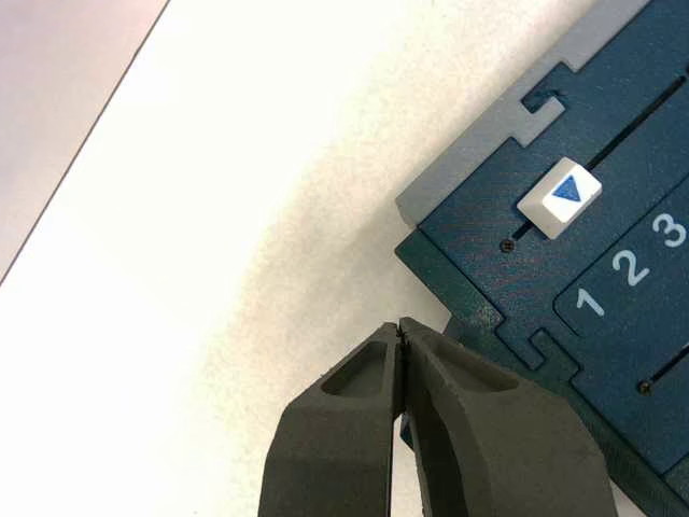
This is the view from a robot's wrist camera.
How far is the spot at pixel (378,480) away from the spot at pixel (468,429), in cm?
Around 1.8 cm
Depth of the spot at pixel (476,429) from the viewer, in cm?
Around 7.4 cm
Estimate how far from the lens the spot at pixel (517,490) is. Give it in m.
Around 0.067 m
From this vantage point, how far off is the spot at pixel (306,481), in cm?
Around 6.9 cm
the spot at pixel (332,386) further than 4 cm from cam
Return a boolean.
True
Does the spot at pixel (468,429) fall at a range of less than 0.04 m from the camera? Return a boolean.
False
